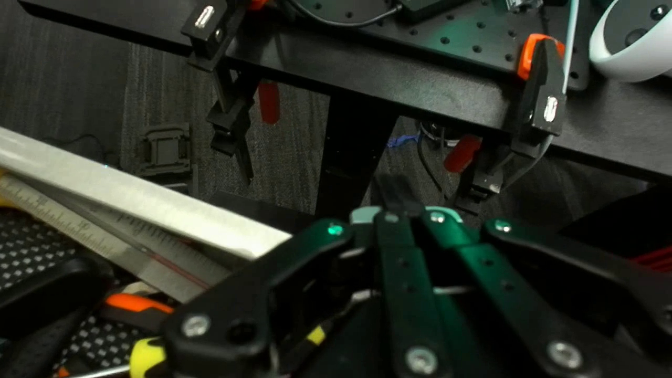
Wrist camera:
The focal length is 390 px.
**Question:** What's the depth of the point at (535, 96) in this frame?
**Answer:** roughly 276mm

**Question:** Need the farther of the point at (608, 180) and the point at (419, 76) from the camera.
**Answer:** the point at (608, 180)

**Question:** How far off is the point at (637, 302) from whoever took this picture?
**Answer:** roughly 90mm

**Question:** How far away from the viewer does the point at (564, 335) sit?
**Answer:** roughly 71mm

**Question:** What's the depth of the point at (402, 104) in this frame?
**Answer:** roughly 320mm

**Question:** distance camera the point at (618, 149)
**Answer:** roughly 324mm

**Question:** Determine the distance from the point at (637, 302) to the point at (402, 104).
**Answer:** roughly 250mm

